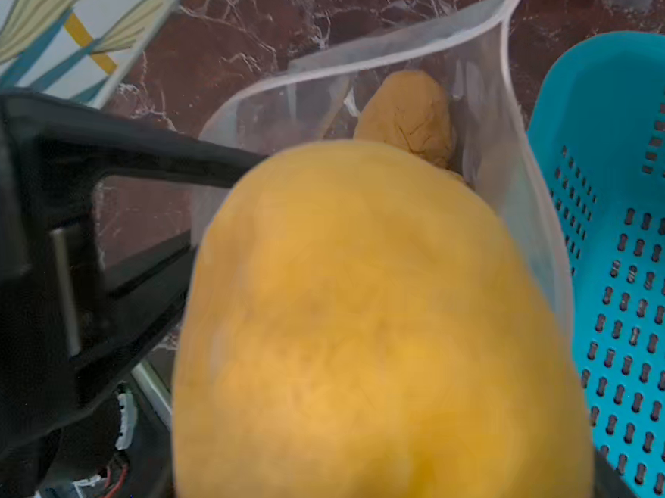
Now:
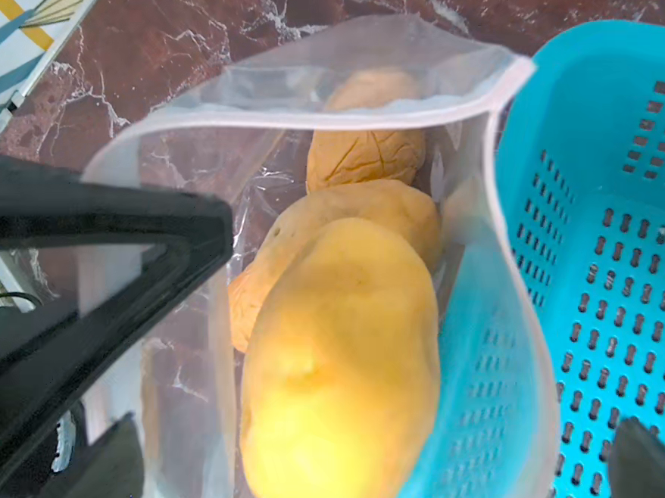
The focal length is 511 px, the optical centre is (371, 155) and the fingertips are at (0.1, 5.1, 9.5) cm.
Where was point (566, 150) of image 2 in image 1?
[587, 150]
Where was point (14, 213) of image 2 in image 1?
[162, 153]
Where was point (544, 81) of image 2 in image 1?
[563, 84]
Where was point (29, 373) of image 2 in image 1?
[155, 287]
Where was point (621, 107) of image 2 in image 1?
[636, 110]
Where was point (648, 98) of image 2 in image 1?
[660, 100]
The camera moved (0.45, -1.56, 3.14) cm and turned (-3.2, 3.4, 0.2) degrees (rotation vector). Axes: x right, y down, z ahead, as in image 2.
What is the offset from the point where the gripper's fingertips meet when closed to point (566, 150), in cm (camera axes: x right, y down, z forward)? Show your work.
Match in image 1: (587, 150)
Lens distortion: small
Corrected for the turn = (587, 150) rotated by (3.2, -3.4, -0.2) degrees = (552, 121)
Parallax in y = 121 − 150 = -29 px
Pixels from centre = 121 − 155 = -34 px
Depth = (focal length × move down − pixels from centre × move ahead) ÷ parallax = (511 × (-1.56) − (-34) × 3.14) ÷ (-29) = (-797.16 − (-106.76)) ÷ (-29) = -690.4 ÷ (-29) = 23.8 cm
Right of the camera = (x − centre x) × depth ÷ focal length = (566 − 371) × 23.8 ÷ 511 = 9.1 cm
Down from the camera = (y − centre y) × depth ÷ focal length = (150 − 155) × 23.8 ÷ 511 = -0.2 cm
Offset = (right, down, depth) − fingertips = (9.1, -0.2, 23.8) − (0.1, 5.1, 9.5) = (9.0, -5.3, 14.3) cm
Between the fingers? no
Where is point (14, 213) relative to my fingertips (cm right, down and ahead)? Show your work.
Match in image 1: (162, 153)
Lens distortion: small
Corrected for the turn = (162, 153) rotated by (3.2, -3.4, -0.2) degrees = (125, 125)
Parallax in x = 125 − 14 = 111 px
Pixels from centre = 125 − 371 = -246 px
Depth = (focal length × move right − pixels from centre × move ahead) ÷ parallax = (511 × 0.45 − (-246) × 3.14) ÷ 111 = (229.95 − (-772.44)) ÷ 111 = 1002.39 ÷ 111 = 9.0 cm
Right of the camera = (x − centre x) × depth ÷ focal length = (14 − 371) × 9.0 ÷ 511 = -6.3 cm
Down from the camera = (y − centre y) × depth ÷ focal length = (213 − 155) × 9.0 ÷ 511 = 1.0 cm
Offset = (right, down, depth) − fingertips = (-6.3, 1.0, 9.0) − (0.1, 5.1, 9.5) = (-6.4, -4.1, -0.5) cm
Between the fingers? no
